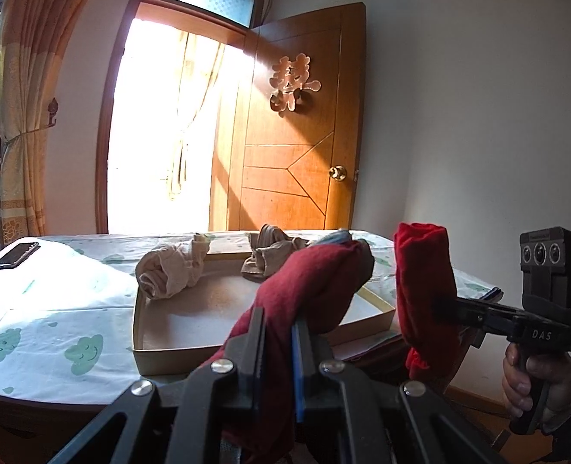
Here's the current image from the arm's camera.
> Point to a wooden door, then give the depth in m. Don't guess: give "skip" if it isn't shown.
(295,127), 1.227 m
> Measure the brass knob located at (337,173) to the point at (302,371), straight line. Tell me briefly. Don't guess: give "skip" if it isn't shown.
Straight line: 1.096 m.
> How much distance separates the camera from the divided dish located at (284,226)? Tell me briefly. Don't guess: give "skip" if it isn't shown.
skip
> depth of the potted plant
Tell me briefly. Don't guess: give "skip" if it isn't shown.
skip
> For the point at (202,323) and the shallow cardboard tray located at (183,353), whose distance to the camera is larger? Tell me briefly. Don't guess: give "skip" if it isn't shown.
The farther one is the point at (202,323).
